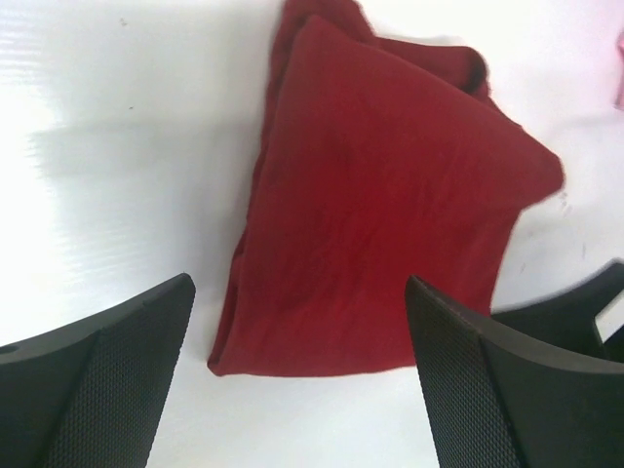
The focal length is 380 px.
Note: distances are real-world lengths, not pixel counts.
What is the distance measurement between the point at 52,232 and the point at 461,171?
23.1 cm

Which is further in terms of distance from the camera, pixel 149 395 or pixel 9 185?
pixel 9 185

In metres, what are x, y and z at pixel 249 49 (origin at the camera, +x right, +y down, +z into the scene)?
(-0.034, -0.102, 0.207)

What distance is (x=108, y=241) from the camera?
0.649 feet

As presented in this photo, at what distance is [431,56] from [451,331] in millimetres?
220

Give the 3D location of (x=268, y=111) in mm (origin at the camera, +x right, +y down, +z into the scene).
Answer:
(-25, -72, 218)

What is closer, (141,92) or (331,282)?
(141,92)

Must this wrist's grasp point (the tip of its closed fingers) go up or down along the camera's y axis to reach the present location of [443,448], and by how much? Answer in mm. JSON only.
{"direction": "down", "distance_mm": 41}

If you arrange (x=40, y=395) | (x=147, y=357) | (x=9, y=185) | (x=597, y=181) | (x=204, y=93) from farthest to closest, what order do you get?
(x=597, y=181), (x=204, y=93), (x=9, y=185), (x=147, y=357), (x=40, y=395)

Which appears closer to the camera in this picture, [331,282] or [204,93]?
[204,93]

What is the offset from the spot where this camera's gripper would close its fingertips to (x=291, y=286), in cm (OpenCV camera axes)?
(-0.6, 1.2, 7.5)

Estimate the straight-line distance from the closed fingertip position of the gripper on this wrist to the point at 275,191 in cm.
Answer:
7.2

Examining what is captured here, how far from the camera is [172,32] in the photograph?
0.187m

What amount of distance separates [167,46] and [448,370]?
19.0 centimetres

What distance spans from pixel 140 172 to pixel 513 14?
0.299 meters

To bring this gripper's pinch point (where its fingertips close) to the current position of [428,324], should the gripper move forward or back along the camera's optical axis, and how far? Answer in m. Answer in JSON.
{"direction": "back", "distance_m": 0.032}

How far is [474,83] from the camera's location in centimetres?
27.3

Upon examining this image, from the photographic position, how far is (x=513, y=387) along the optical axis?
0.068 meters

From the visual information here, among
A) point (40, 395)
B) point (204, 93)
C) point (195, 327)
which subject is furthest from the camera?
point (195, 327)

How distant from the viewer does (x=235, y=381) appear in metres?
0.258

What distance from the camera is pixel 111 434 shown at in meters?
0.089

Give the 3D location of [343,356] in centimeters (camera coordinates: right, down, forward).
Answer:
(2.2, 8.1, 26.0)

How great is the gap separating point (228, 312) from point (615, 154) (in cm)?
46.3

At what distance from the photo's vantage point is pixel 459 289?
0.911 ft

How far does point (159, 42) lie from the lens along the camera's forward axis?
186 millimetres

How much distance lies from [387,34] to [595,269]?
16.70 inches

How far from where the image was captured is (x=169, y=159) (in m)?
0.202
